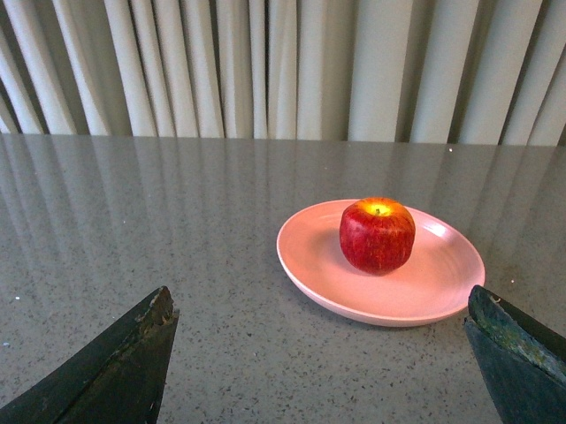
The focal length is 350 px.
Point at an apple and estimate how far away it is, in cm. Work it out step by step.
Position in the image: (377, 235)
Opposite edges: (377, 197), (377, 275)
Apparent size = 275 − 197 = 78 px
Actual size ≈ 7.5 cm
Depth = focal length × actual size / apparent size = 350 × 7.5 / 78 = 33.7 cm
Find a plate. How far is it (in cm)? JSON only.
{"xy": [425, 292], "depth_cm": 32.6}
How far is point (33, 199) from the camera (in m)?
0.481
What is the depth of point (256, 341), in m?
0.276
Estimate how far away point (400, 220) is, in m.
0.316
